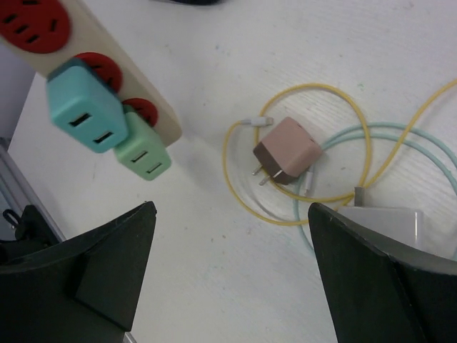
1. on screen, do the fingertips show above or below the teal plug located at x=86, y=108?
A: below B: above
A
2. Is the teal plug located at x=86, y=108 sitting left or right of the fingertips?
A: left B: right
A
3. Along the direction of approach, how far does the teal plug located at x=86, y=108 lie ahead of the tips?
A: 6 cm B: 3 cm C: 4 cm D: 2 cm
C
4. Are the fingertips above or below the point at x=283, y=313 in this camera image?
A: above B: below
A
